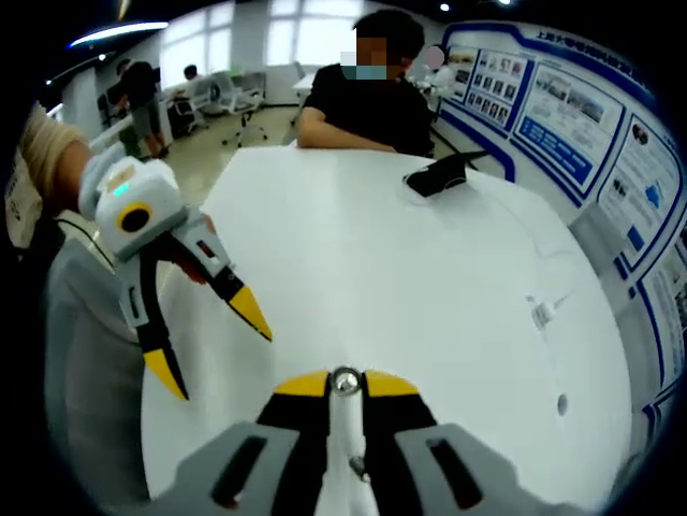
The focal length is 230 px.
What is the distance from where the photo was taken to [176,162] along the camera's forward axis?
1.93 meters

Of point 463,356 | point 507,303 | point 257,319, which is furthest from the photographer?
point 507,303

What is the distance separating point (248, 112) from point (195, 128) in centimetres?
174.2

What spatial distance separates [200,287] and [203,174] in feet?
7.13

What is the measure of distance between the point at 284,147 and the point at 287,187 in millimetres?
202

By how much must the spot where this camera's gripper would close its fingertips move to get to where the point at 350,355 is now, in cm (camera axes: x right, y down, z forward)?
(-0.1, 3.4, 10.5)

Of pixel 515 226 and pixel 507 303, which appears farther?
pixel 515 226

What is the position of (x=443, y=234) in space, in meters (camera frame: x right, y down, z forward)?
(0.173, -0.056, 0.377)

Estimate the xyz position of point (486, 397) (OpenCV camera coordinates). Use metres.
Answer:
(0.173, 0.162, 0.206)

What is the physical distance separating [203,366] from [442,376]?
26.9cm

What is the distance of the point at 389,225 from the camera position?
1.216 feet

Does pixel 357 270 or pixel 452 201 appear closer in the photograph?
pixel 357 270

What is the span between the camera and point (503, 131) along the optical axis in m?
1.86

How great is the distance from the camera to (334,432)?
0.576 ft

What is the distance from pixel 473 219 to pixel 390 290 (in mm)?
291

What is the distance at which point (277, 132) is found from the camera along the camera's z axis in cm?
252.5

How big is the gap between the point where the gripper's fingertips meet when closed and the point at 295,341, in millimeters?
123

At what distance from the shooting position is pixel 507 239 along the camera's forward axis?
1.349 ft

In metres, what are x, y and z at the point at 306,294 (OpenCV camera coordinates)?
(-0.049, 0.034, 0.270)

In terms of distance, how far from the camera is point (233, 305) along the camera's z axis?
0.511ft

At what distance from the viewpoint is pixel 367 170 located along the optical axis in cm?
48.6

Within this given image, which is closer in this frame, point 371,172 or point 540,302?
point 540,302

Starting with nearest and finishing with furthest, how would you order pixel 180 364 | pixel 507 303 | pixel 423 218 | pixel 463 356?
pixel 180 364, pixel 463 356, pixel 507 303, pixel 423 218

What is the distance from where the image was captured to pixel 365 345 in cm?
23.9

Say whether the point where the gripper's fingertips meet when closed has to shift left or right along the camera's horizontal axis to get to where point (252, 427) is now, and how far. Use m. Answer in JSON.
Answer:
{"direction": "left", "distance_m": 0.033}

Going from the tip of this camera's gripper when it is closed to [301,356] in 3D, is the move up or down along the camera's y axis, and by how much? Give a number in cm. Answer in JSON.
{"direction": "down", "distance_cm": 3.3}

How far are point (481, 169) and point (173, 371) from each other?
10.886 feet
